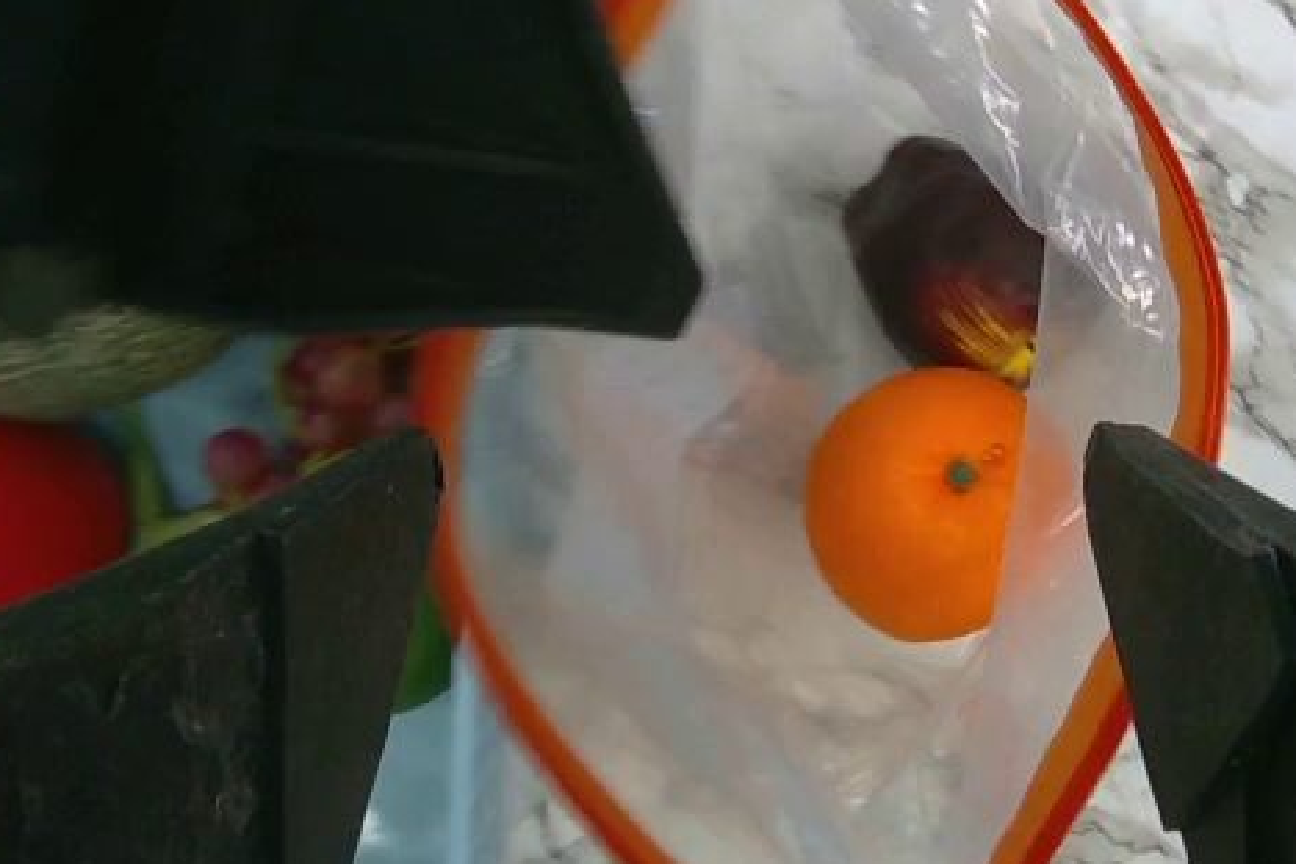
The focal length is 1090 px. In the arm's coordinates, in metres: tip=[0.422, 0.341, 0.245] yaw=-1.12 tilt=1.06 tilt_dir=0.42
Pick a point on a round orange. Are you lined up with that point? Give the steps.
Round orange: at (912, 472)
Where the gripper would land if lowered vertically: (742, 484)
Gap right in the picture ≈ 0.044 m
Gap up in the picture ≈ 0.001 m
Picture right, in the arm's axes = (cos(yaw), sin(yaw)) = (cos(-1.12), sin(-1.12)) = (0.436, -0.900)
Picture up, in the arm's axes = (-sin(yaw), cos(yaw)) = (0.900, 0.436)
Move = gap right * picture right + gap up * picture up = 0.044 * (0.436, -0.900) + 0.001 * (0.900, 0.436) = (0.020, -0.039) m
Goal = tip + move = (0.422, 0.341) + (0.020, -0.039) = (0.442, 0.302) m
Distance to move = sqrt(0.020^2 + (-0.039)^2) = 0.044 m
Lined up (within 0.02 m)? 0.044 >= 0.02, so no
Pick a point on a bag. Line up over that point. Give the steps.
Bag: at (826, 790)
Where the gripper would land if lowered vertically: (742, 484)
Gap right in the picture ≈ 0.028 m
Gap up in the picture ≈ -0.100 m
Picture right, in the arm's axes = (cos(yaw), sin(yaw)) = (cos(-1.12), sin(-1.12)) = (0.436, -0.900)
Picture up, in the arm's axes = (-sin(yaw), cos(yaw)) = (0.900, 0.436)
Move = gap right * picture right + gap up * picture up = 0.028 * (0.436, -0.900) + (-0.100) * (0.900, 0.436) = (-0.078, -0.069) m
Goal = tip + move = (0.422, 0.341) + (-0.078, -0.069) = (0.344, 0.272) m
Distance to move = sqrt((-0.078)^2 + (-0.069)^2) = 0.104 m
Lined up to begin with (within 0.02 m)? 0.104 >= 0.02, so no
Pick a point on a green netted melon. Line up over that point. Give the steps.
Green netted melon: at (101, 358)
Where the gripper would land if lowered vertically: (742, 484)
Gap right in the picture ≈ -0.167 m
Gap up in the picture ≈ 0.030 m
Picture right, in the arm's axes = (cos(yaw), sin(yaw)) = (cos(-1.12), sin(-1.12)) = (0.436, -0.900)
Picture up, in the arm's axes = (-sin(yaw), cos(yaw)) = (0.900, 0.436)
Move = gap right * picture right + gap up * picture up = -0.167 * (0.436, -0.900) + 0.030 * (0.900, 0.436) = (-0.046, 0.163) m
Goal = tip + move = (0.422, 0.341) + (-0.046, 0.163) = (0.376, 0.504) m
Distance to move = sqrt((-0.046)^2 + 0.163^2) = 0.169 m
Lined up to begin with (within 0.02 m)? 0.169 >= 0.02, so no
